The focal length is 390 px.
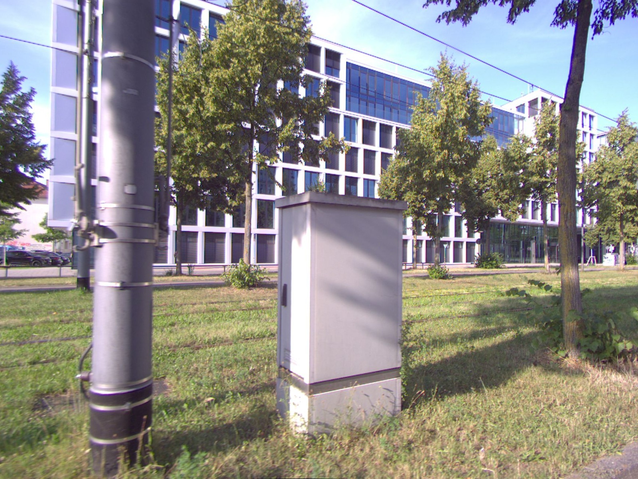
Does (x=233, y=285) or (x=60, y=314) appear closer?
(x=60, y=314)

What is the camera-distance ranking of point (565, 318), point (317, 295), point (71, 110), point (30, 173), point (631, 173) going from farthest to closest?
point (631, 173), point (30, 173), point (565, 318), point (317, 295), point (71, 110)

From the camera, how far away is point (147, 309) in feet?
29.4

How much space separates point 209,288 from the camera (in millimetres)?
12921

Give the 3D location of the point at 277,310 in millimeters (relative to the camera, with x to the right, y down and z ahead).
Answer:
(-932, 1516, 8720)

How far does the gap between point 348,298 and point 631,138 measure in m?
35.1

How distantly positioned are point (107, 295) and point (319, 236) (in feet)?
32.5

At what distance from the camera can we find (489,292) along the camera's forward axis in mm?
12634

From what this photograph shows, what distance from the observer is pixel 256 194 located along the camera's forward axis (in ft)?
130

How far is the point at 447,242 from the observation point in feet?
182

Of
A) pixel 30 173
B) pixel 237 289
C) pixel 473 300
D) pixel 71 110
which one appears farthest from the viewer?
pixel 30 173

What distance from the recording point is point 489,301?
1044 centimetres

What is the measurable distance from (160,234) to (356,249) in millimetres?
1415

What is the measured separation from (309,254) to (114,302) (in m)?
8.62

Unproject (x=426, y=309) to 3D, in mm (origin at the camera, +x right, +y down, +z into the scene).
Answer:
(2475, 1550, 9211)

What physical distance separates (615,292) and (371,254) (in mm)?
14245

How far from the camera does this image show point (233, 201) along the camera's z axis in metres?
22.9

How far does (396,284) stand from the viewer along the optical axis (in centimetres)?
331

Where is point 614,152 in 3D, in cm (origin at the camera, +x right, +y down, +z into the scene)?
(2316, -656, 3186)

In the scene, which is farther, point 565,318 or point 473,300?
point 473,300

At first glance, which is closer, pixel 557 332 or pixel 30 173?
pixel 557 332

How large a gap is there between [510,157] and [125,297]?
79.2ft

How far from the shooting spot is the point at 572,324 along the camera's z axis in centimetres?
494
